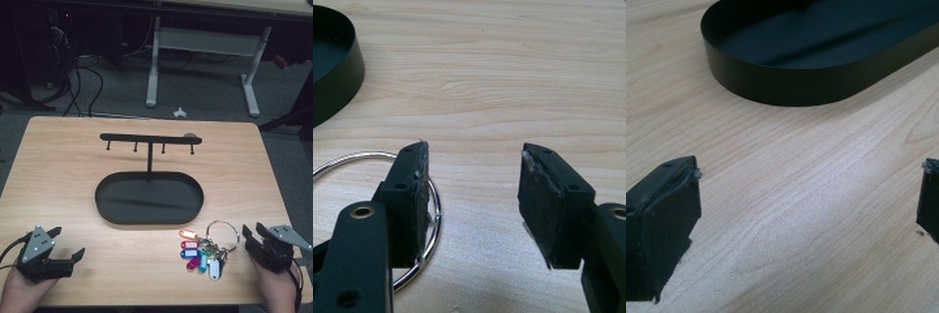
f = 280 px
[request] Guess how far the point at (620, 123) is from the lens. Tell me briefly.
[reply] Looks like 20.0 cm.
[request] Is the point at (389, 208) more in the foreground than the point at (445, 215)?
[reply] Yes
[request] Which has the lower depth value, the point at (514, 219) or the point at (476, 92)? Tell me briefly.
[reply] The point at (514, 219), I think.
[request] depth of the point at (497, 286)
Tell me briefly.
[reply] Approximately 12.8 cm.
